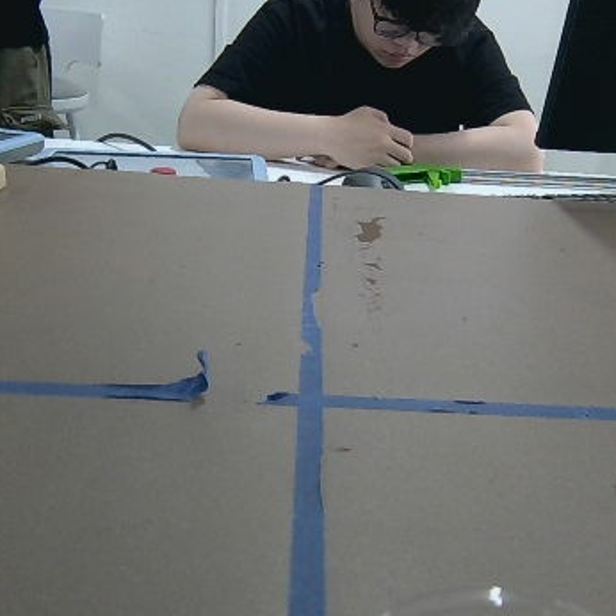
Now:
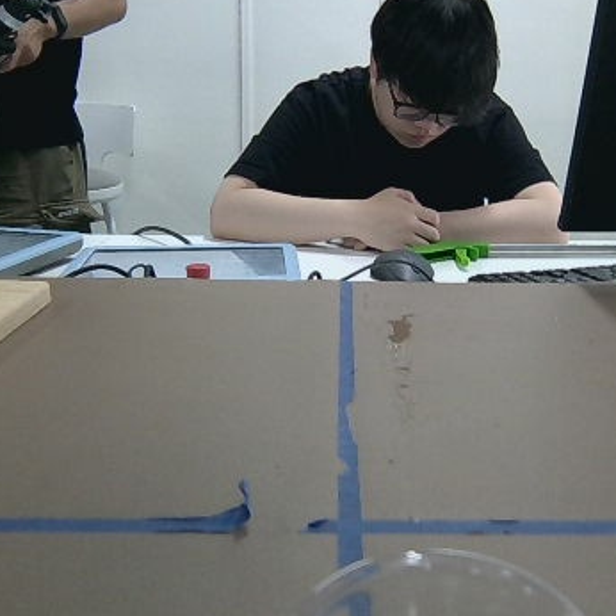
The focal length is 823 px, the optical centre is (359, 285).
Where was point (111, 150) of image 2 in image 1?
[77, 59]
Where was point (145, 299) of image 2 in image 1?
[105, 189]
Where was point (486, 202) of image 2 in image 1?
[461, 127]
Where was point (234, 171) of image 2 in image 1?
[204, 81]
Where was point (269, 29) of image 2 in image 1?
out of view
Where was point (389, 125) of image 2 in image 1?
[366, 42]
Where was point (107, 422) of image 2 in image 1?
[61, 296]
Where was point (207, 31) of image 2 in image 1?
out of view
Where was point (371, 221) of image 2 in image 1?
[343, 139]
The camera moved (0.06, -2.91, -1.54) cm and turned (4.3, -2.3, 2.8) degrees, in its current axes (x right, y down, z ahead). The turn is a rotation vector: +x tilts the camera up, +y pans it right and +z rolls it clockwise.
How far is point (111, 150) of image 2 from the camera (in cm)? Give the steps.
In image 1: (77, 59)
Lens distortion: small
With the camera's turn undone = (77, 59) rotated by (-4.3, 2.3, -2.8) degrees = (109, 139)
Disparity in y = 139 - 150 = -11 px
Pixels from centre = 139 - 285 = -146 px
Depth = (focal length · move down - pixels from centre · move ahead) / disparity = (823 · (-2.91) - (-146) · (-1.54)) / (-11) = (-2394.93 - 224.84) / (-11) = -2619.77 / (-11) = 238.2 cm
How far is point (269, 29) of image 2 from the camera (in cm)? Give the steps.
In image 1: out of view, so can't triangulate
Depth ≈ 249.7 cm
